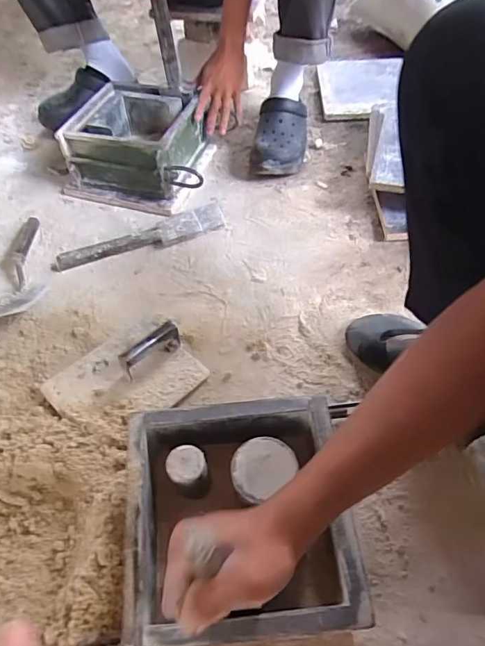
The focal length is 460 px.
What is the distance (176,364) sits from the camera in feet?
2.374

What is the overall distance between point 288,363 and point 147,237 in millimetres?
370

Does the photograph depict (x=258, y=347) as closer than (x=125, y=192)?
Yes

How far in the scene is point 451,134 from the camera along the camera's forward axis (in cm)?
49.3

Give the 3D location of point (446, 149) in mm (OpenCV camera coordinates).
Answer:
(221, -188, 503)

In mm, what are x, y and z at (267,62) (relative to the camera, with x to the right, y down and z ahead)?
(64, -681, 1212)

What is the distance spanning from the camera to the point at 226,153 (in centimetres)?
104.0

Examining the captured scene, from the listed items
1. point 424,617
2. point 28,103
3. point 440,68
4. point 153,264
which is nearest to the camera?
point 440,68

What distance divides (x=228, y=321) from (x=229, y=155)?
451mm

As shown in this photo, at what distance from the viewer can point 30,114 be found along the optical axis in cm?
112.1

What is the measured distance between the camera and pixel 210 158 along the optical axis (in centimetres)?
101.9

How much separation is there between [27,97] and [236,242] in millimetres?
753

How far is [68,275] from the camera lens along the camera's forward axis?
2.769 ft

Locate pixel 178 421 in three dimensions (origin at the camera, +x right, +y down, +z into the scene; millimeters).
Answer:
(-77, 118, 543)

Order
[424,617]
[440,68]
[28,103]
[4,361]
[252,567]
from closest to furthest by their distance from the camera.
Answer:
[252,567] < [440,68] < [424,617] < [4,361] < [28,103]

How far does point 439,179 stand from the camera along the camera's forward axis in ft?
1.716

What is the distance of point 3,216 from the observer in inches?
36.52

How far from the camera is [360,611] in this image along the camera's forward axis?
428 mm

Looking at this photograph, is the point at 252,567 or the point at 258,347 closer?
the point at 252,567

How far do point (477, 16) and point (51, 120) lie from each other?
2.973 ft

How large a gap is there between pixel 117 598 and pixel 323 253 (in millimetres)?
632

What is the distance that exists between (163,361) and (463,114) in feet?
1.688

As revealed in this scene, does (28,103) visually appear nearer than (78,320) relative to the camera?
No
